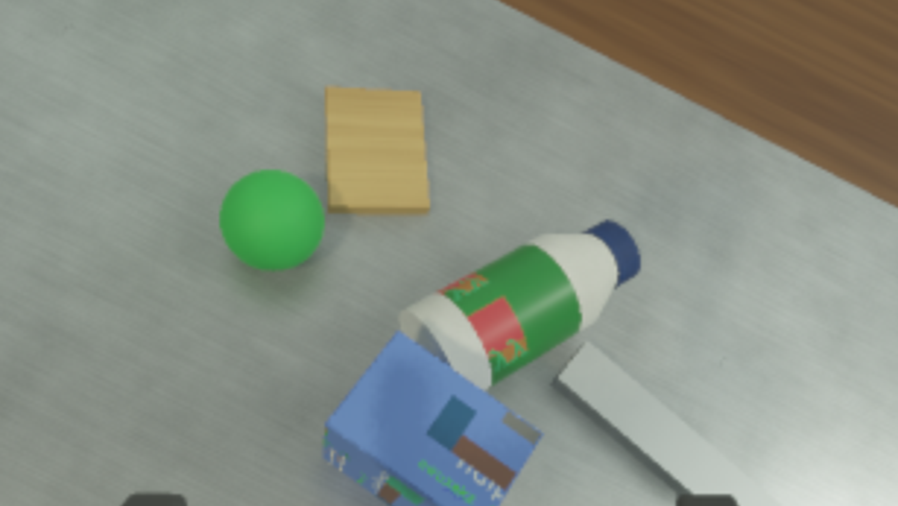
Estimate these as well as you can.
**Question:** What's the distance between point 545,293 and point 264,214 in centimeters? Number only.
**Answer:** 11.6

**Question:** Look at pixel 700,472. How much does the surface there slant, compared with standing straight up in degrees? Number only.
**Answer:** 89

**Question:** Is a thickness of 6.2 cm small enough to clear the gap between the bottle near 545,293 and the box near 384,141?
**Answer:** no

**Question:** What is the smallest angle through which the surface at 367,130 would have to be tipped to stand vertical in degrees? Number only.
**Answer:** 90

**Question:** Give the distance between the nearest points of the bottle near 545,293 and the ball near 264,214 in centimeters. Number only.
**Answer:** 4.6

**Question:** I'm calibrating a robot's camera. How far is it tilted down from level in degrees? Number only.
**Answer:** 63

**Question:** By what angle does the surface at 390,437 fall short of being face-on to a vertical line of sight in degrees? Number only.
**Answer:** 0

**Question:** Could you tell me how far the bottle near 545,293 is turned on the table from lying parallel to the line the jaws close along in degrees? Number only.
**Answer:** 34

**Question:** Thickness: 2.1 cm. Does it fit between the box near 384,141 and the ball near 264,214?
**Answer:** no

